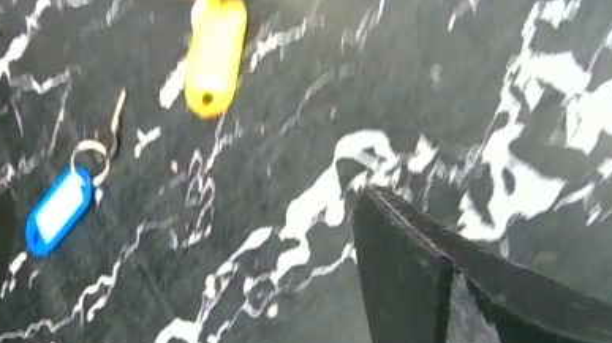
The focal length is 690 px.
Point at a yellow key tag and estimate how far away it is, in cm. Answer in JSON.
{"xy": [222, 21], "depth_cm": 27.6}
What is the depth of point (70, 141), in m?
0.322
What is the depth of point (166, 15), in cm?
30.1
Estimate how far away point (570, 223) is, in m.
0.204
